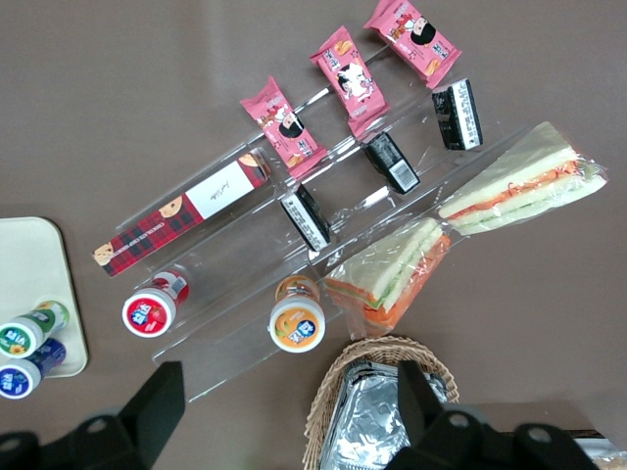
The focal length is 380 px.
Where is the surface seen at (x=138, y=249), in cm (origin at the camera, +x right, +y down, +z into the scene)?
(-22.1, 1.7, 46.4)

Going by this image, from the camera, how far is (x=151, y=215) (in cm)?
45.5

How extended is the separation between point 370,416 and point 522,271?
1.113 ft

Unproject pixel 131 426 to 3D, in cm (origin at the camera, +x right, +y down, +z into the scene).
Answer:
(-5.2, 5.4, 10.5)

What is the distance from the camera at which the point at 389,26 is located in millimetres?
461

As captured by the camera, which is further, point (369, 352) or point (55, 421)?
point (55, 421)

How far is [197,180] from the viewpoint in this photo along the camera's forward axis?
0.556 metres

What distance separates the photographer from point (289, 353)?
0.631 metres

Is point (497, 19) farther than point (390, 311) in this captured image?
Yes

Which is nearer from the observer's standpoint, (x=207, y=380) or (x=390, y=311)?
(x=390, y=311)

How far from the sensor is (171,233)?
46.2 cm

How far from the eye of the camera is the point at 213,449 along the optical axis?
0.670 m

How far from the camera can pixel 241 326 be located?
0.613 m

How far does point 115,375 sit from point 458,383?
1.929 ft

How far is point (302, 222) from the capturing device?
43.5cm

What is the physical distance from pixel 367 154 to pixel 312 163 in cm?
8.9

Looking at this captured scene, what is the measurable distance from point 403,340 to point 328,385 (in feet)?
0.461
